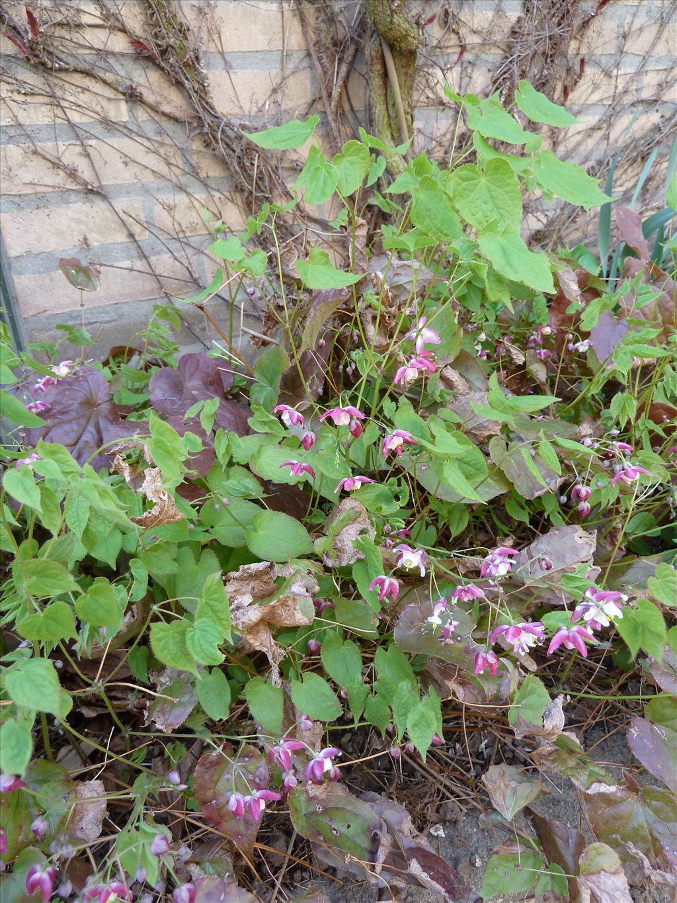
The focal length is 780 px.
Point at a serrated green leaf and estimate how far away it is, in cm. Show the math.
Pixel: (568, 180)
Edges: (533, 160), (605, 203)
Span in the image = √((605 − 533)² + (203 − 160)²) = 84 px
Actual span ≈ 5.8 cm
Depth = focal length × actual span ÷ span in the image = 780 × 5.8 ÷ 84 = 53.9 cm
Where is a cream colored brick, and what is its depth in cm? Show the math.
Pixel: (110, 286)
Edges: (16, 296), (186, 276)
Span in the image = √((186 − 16)² + (296 − 276)²) = 171 px
Actual span ≈ 21.7 cm
Depth = focal length × actual span ÷ span in the image = 780 × 21.7 ÷ 171 = 99.0 cm
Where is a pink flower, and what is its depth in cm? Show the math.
Pixel: (520, 636)
Edges: (489, 637), (544, 634)
Span in the image = √((544 − 489)² + (637 − 634)²) = 55 px
Actual span ≈ 3.6 cm
Depth = focal length × actual span ÷ span in the image = 780 × 3.6 ÷ 55 = 51.1 cm
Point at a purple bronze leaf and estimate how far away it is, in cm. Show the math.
Pixel: (83, 417)
Edges: (43, 393), (121, 440)
Span in the image = √((121 − 43)² + (440 − 393)²) = 91 px
Actual span ≈ 7.7 cm
Depth = focal length × actual span ÷ span in the image = 780 × 7.7 ÷ 91 = 66.0 cm
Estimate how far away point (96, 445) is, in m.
0.647
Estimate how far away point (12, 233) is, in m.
0.916
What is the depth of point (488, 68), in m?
1.130
